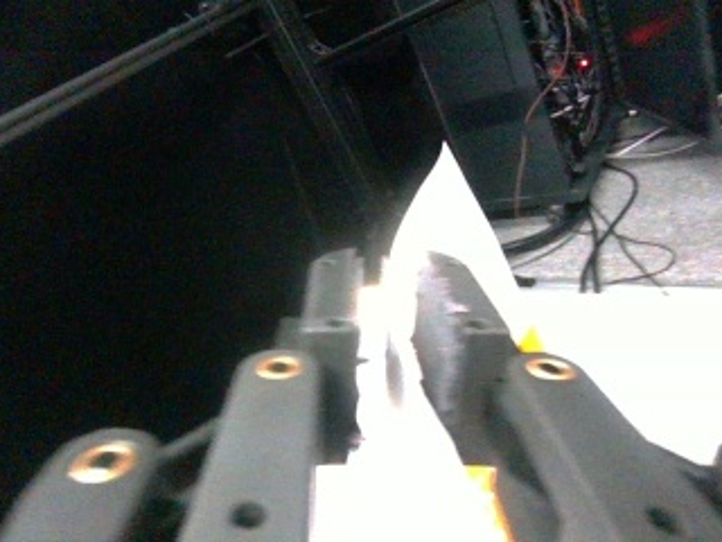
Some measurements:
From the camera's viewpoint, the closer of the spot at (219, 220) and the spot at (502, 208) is the spot at (219, 220).
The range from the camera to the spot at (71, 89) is 35.6 inches.
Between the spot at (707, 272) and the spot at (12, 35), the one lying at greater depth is the spot at (707, 272).
